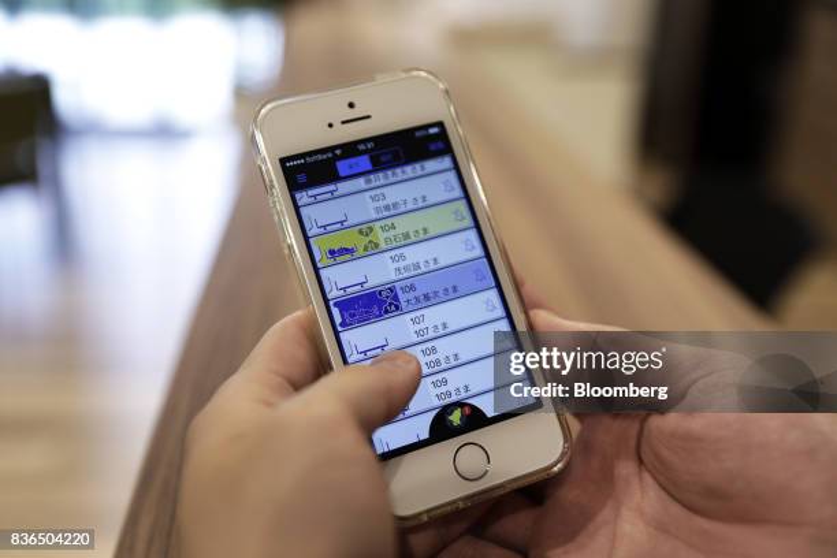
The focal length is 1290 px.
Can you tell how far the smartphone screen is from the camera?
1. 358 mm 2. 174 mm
1.
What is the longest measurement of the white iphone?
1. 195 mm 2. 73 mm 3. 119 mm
3.
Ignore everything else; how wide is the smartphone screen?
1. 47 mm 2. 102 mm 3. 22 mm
1.
